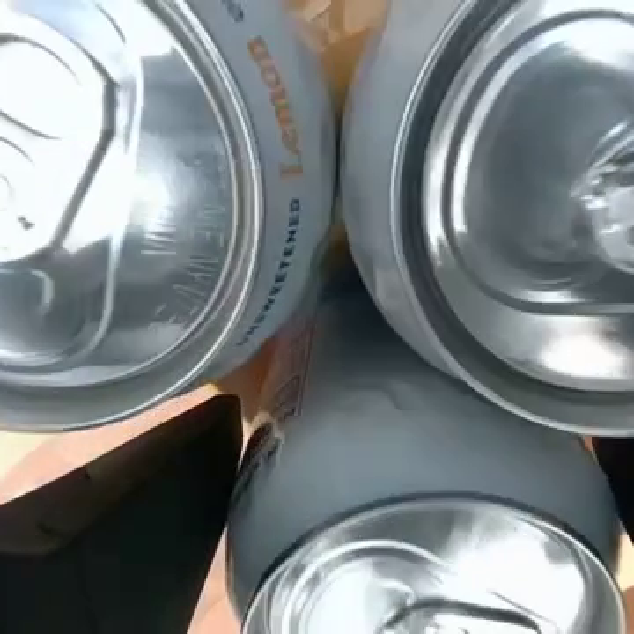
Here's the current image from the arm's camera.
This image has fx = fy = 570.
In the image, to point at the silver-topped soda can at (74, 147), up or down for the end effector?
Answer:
up
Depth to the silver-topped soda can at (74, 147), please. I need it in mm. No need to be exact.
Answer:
56
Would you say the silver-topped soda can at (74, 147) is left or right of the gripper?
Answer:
left
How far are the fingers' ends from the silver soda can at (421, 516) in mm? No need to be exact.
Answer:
39
